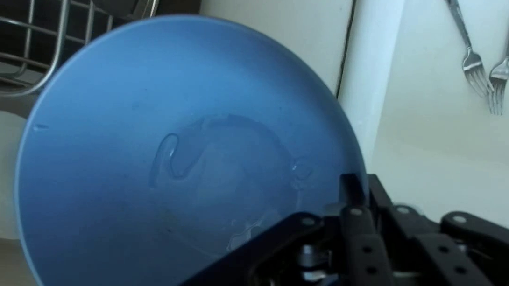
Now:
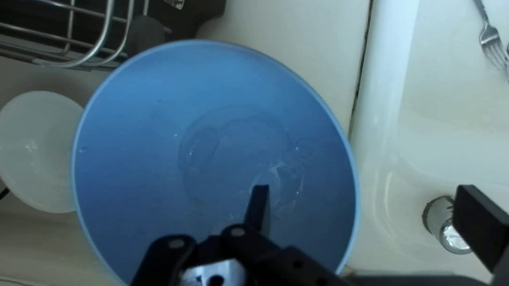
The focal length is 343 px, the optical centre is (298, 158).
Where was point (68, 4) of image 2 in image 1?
[25, 22]
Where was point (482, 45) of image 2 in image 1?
[464, 72]
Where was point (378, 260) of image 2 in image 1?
out of view
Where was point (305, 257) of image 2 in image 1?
on the gripper
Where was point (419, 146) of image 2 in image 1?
[398, 171]
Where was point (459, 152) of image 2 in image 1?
[439, 177]
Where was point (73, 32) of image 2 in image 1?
[30, 51]
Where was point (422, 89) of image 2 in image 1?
[404, 113]
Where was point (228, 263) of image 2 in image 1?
on the gripper
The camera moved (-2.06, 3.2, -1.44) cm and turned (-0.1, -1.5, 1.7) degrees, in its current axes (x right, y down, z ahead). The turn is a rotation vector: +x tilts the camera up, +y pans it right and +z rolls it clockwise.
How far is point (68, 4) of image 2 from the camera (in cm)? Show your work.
Match in image 1: (25, 22)
Lens distortion: small
Corrected for the turn = (25, 22) rotated by (0.1, 1.5, -1.7) degrees = (35, 32)
Disparity in x = 35 - 68 = -33 px
Pixels from centre = 35 - 298 = -263 px
Depth = (focal length * move right - pixels from centre * move ahead) / disparity = (343 * (-2.06) - (-263) * (-1.44)) / (-33) = (-706.58 - 378.72) / (-33) = -1085.3 / (-33) = 32.9 cm
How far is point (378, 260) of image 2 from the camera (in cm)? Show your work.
Match in image 1: out of view, so can't triangulate
Depth ~ 38.1 cm
